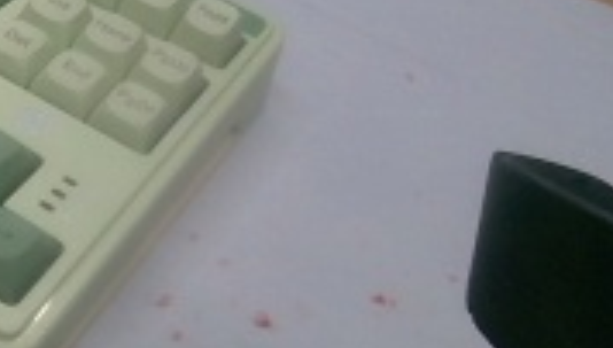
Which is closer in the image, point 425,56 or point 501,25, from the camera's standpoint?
point 425,56

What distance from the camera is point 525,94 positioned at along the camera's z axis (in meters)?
0.350

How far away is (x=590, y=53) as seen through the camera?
0.406 m

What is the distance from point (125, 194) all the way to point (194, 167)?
0.030m

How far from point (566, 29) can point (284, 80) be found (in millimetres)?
193

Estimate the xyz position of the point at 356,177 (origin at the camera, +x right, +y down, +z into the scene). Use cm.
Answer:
(1.5, 0.1, 26.3)

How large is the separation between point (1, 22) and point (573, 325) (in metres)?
0.174

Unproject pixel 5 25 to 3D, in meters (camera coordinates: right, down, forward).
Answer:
(-0.083, -0.041, 0.196)

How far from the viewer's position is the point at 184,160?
19.7 centimetres

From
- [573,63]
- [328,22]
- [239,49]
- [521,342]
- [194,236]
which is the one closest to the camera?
[521,342]

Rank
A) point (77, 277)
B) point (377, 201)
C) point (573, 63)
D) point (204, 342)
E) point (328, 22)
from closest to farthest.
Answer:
point (77, 277)
point (204, 342)
point (377, 201)
point (328, 22)
point (573, 63)

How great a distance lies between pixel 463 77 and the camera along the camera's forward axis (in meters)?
0.341

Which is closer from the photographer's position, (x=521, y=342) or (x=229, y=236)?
(x=521, y=342)

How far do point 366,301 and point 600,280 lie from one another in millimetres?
139

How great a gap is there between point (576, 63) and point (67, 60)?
10.80 inches

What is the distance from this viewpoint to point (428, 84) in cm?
32.6

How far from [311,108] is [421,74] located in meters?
0.068

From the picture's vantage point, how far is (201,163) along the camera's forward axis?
214mm

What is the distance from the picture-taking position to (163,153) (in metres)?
0.194

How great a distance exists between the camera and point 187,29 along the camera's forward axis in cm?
22.2

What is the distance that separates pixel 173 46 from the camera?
0.694ft

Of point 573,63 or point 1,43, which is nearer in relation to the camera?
point 1,43

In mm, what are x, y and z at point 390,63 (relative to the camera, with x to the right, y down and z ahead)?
(33, -46, 327)
